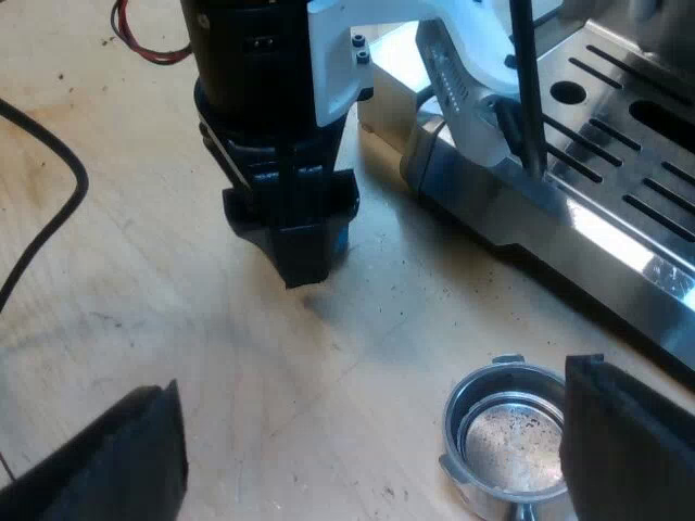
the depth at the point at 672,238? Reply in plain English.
About 0.297 m.

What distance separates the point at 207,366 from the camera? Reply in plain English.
Depth: 0.326 m.

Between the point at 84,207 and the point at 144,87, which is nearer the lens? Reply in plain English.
That's the point at 84,207.

